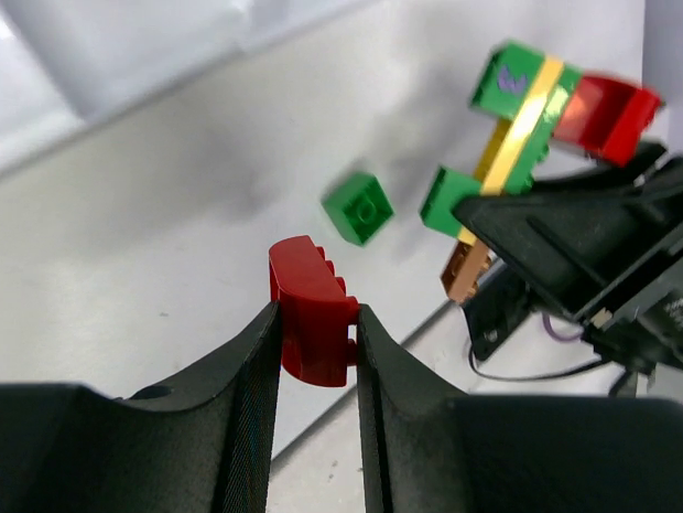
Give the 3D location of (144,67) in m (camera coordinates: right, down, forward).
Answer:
(-0.086, -0.082, 0.186)

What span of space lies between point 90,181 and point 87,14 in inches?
2.63

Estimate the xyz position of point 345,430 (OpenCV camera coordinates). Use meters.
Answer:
(0.003, 0.133, 0.329)

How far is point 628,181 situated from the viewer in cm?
23.1

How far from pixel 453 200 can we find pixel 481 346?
22.7cm

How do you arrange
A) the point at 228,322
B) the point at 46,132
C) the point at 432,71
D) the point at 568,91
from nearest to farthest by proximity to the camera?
the point at 46,132, the point at 568,91, the point at 228,322, the point at 432,71

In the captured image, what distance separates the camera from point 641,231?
0.668 feet

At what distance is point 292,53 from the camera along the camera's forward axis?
0.229 meters

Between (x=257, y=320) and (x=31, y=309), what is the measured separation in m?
0.131

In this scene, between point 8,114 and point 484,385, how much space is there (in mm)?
444

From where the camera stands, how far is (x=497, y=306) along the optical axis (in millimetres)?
398

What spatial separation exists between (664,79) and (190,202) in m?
0.560

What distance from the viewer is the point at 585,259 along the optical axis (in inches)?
8.27

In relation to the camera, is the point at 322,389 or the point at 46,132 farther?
the point at 322,389

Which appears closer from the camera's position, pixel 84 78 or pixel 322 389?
pixel 84 78

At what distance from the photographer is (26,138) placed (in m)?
0.168

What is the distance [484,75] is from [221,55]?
127 mm

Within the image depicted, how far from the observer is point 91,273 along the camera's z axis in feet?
0.655

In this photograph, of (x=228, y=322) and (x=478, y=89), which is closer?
(x=478, y=89)

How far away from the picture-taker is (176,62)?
19.2cm

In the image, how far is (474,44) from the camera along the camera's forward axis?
1.003 ft

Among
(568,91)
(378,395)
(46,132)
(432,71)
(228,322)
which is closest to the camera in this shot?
(378,395)

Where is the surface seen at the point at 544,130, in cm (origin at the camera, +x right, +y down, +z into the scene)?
(9.6, -5.9, 20.3)
